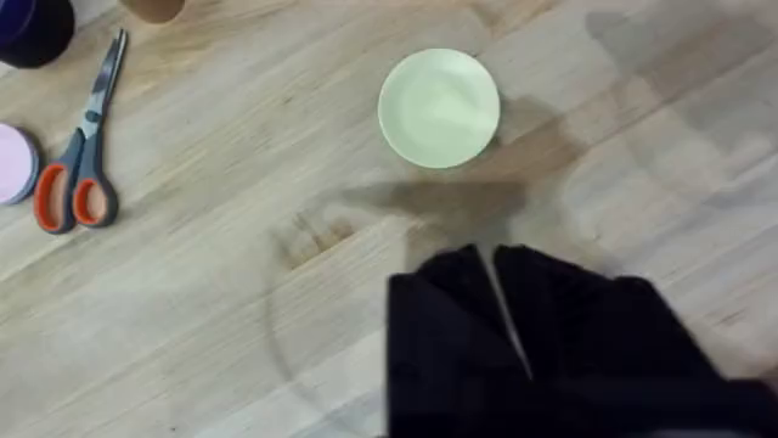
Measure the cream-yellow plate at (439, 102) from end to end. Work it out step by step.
Physical span: about 11.4 cm
Endpoints: (378, 108), (499, 108)
Span in the image = 499 - 378 = 121 px
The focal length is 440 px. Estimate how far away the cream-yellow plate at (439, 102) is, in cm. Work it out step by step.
Depth = focal length * physical span / span in the image = 440 * 11.4 / 121 = 41.5 cm
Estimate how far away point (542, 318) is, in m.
0.157
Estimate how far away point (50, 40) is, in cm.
42.6
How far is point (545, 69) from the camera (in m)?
0.425
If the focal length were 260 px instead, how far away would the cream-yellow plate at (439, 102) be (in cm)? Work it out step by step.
Depth = focal length * physical span / span in the image = 260 * 11.4 / 121 = 24.5 cm
